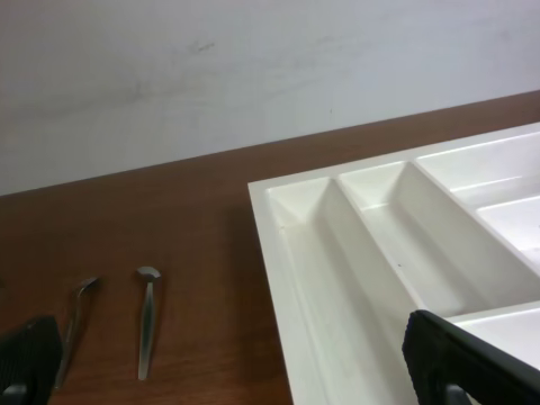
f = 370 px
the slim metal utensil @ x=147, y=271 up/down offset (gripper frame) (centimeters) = down by 16.6
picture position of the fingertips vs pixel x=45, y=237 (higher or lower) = lower
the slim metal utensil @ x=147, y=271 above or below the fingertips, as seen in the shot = above
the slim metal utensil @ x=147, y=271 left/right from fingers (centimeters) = left by 9.4
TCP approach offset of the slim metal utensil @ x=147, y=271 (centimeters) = 24.9
